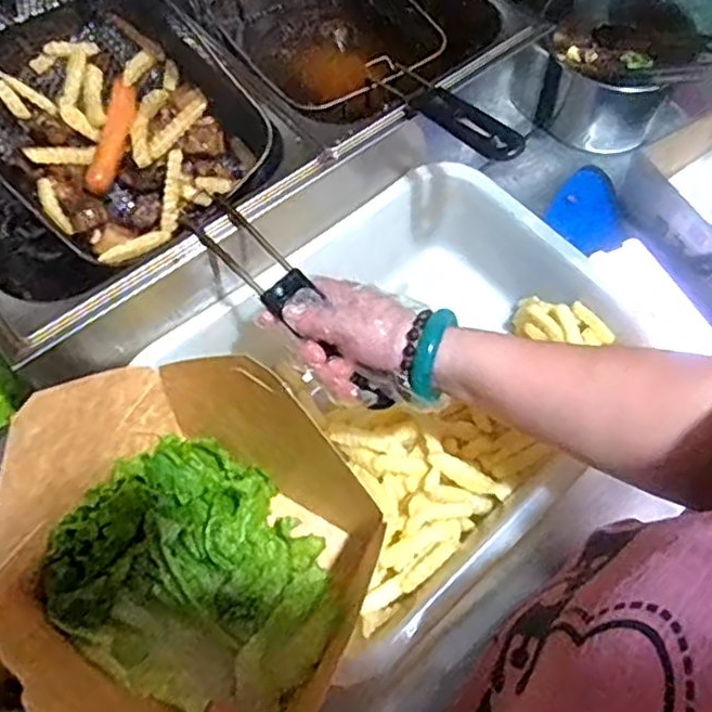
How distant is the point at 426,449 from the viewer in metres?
0.57

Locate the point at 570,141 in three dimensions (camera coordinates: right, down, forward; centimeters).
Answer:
(25.4, -25.5, 76.6)

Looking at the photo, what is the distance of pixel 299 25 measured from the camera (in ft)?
2.45

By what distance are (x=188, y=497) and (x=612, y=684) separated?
0.31m

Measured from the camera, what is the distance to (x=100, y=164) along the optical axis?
60.5cm

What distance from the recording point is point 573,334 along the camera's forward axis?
1.937ft

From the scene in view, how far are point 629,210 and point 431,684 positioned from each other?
0.47 meters

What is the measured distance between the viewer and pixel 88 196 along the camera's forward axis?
605 mm

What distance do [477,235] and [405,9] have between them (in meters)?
0.27

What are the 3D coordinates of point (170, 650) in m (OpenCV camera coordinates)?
(-0.104, 0.169, 0.447)

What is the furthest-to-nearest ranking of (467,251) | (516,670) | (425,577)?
(467,251)
(425,577)
(516,670)

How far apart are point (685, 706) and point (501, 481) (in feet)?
1.07

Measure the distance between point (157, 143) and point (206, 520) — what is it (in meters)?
0.33

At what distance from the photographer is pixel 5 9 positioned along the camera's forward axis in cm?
58.7

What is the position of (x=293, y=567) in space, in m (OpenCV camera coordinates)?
(-0.036, 0.132, 0.468)

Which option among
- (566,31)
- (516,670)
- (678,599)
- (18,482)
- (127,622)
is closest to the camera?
(678,599)

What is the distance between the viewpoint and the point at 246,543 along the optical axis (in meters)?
0.47

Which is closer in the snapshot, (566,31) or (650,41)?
(650,41)

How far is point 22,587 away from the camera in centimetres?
42.1

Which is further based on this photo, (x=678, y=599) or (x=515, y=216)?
(x=515, y=216)

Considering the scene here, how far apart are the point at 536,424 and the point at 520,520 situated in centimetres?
10.1

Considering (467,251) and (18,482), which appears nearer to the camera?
(18,482)

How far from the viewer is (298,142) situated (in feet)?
1.92
